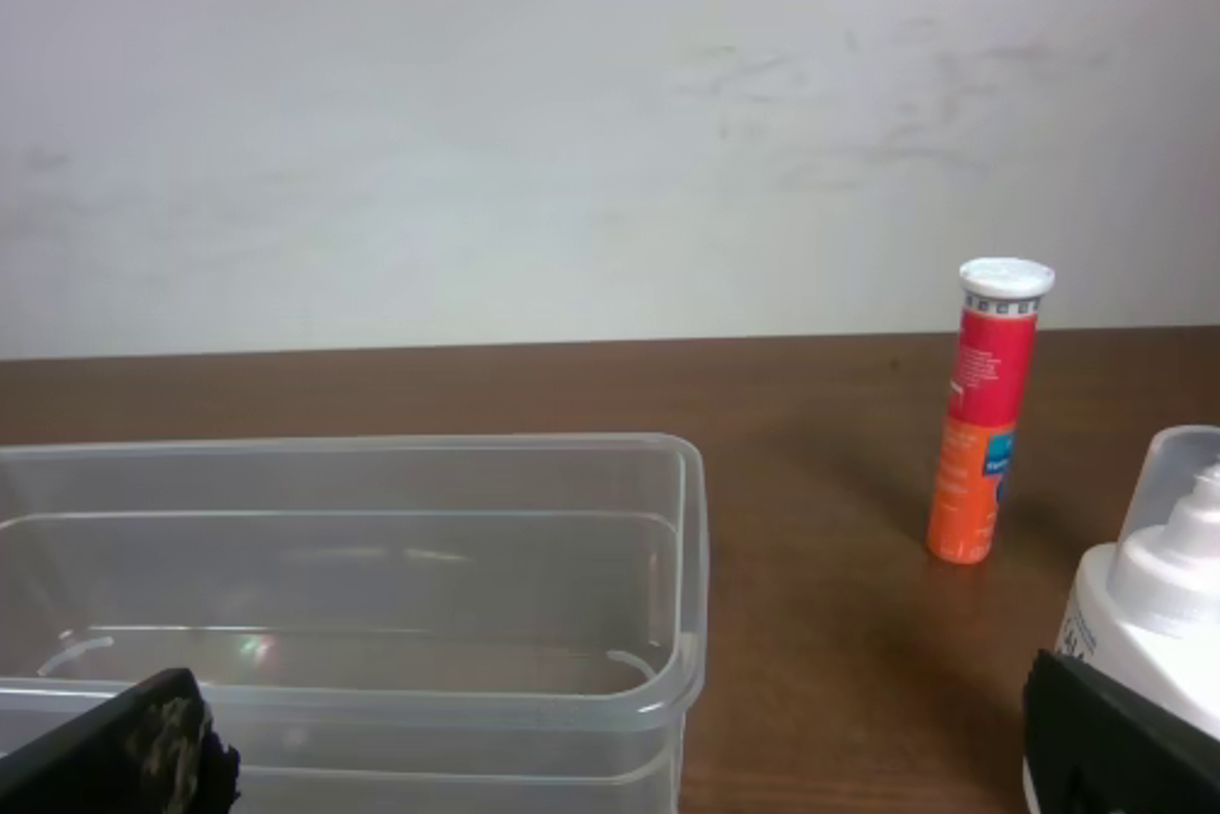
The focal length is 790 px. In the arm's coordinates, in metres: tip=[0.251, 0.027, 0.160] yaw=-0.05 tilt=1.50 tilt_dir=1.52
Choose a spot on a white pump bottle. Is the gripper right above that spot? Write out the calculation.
White pump bottle: pixel (1175, 625)
Where the gripper would land: below the picture
Offset right in the picture ≈ 0.140 m
Offset up in the picture ≈ 0.079 m
Picture right, in the arm's axes = (cos(yaw), sin(yaw)) = (cos(-0.05), sin(-0.05)) = (0.999, -0.050)
Picture up, in the arm's axes = (-sin(yaw), cos(yaw)) = (0.050, 0.999)
Move = offset right · picture right + offset up · picture up = 0.140 · (0.999, -0.050) + 0.079 · (0.050, 0.999) = (0.144, 0.072) m
Target = tip + move = (0.251, 0.027) + (0.144, 0.072) = (0.395, 0.099) m
Distance to move = √(0.144² + 0.072²) = 0.161 m
Lined up (within 0.02 m)? 0.161 ≥ 0.02, so no
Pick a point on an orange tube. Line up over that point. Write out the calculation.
Orange tube: pixel (983, 407)
Where the gripper would land: below the picture
Offset right in the picture ≈ 0.160 m
Offset up in the picture ≈ 0.227 m
Picture right, in the arm's axes = (cos(yaw), sin(yaw)) = (cos(-0.05), sin(-0.05)) = (0.999, -0.050)
Picture up, in the arm's axes = (-sin(yaw), cos(yaw)) = (0.050, 0.999)
Move = offset right · picture right + offset up · picture up = 0.160 · (0.999, -0.050) + 0.227 · (0.050, 0.999) = (0.171, 0.219) m
Target = tip + move = (0.251, 0.027) + (0.171, 0.219) = (0.422, 0.246) m
Distance to move = √(0.171² + 0.219²) = 0.278 m
Lined up already (within 0.02 m)? 0.278 ≥ 0.02, so no
